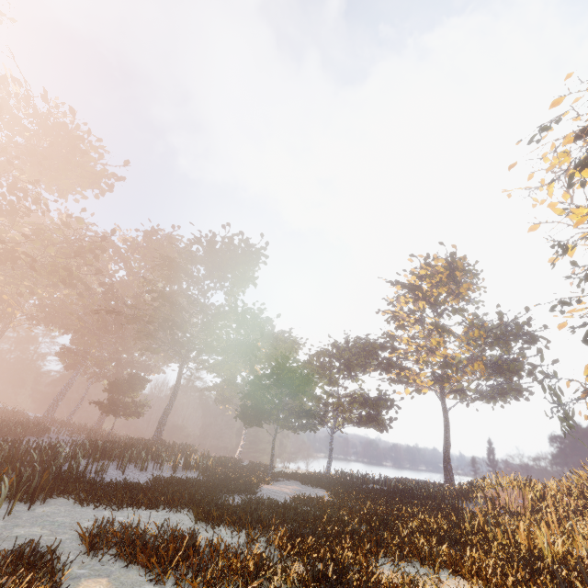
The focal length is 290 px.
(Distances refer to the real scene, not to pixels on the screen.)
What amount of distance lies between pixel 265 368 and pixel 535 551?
1595 inches

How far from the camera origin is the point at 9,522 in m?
7.40

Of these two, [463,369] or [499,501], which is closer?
[499,501]

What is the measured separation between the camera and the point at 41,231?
33.6 meters

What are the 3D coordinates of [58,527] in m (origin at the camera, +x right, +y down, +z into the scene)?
(-5.93, 5.88, 7.40)

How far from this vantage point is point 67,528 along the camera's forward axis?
7.42 meters

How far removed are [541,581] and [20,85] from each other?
161 feet

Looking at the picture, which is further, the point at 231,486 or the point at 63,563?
the point at 231,486

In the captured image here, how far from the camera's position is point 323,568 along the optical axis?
21.4 ft

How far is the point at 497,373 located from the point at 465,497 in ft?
67.0

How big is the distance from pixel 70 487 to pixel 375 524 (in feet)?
38.6

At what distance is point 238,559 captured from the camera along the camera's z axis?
6.67 m

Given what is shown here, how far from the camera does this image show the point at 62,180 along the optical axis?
1564 inches

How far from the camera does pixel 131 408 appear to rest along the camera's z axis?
3516 cm

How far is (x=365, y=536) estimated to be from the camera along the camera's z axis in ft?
30.6

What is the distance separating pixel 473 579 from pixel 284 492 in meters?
11.3

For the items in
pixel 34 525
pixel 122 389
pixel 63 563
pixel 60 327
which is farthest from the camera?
pixel 60 327

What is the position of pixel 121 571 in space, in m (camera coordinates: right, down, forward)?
(-3.37, 5.42, 5.75)

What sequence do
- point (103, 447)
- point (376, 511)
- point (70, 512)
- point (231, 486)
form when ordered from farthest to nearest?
point (103, 447) → point (231, 486) → point (376, 511) → point (70, 512)

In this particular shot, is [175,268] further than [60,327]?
No

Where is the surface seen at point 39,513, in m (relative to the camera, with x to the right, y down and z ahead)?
(-7.36, 6.35, 8.52)

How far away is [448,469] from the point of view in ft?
125

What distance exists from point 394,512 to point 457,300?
35445 mm
